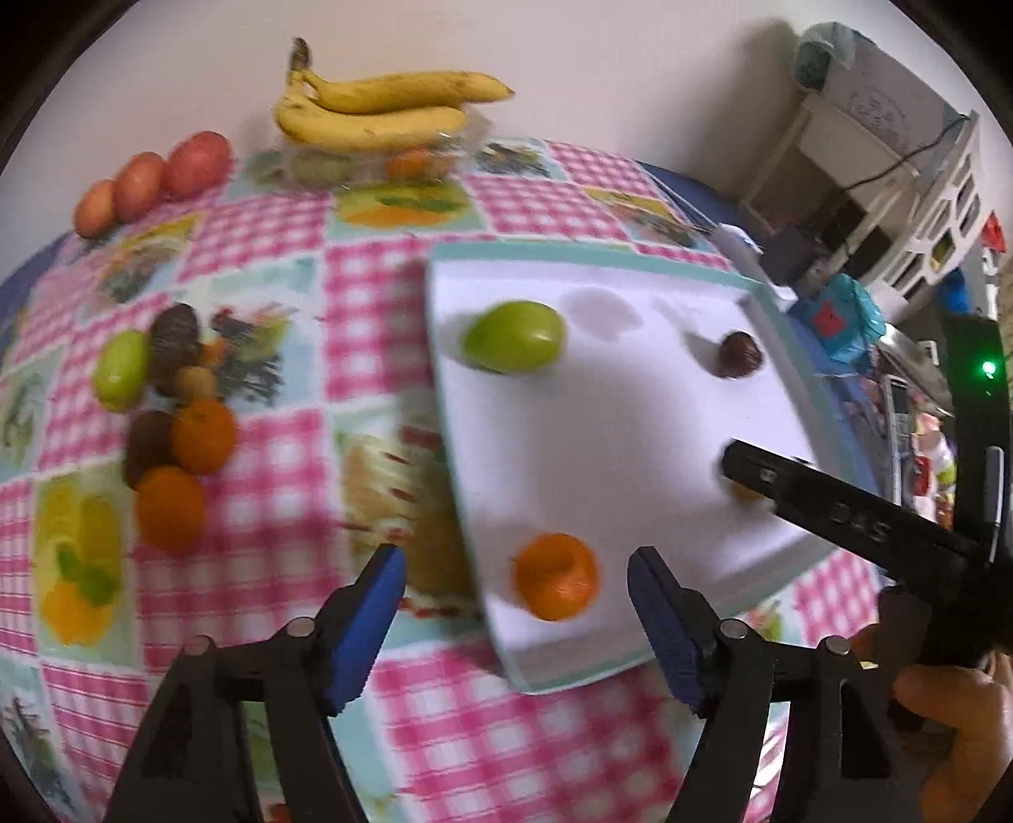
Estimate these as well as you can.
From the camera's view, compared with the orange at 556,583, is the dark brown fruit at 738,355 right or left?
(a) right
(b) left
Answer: (a)
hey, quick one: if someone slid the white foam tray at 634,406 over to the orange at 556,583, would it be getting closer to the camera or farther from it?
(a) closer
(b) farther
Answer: (a)
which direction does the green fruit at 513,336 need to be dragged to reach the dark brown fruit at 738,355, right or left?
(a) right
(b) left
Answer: (a)
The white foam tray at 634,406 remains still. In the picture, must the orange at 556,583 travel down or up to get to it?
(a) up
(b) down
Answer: (a)
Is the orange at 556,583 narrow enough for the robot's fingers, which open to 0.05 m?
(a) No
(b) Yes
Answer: (b)
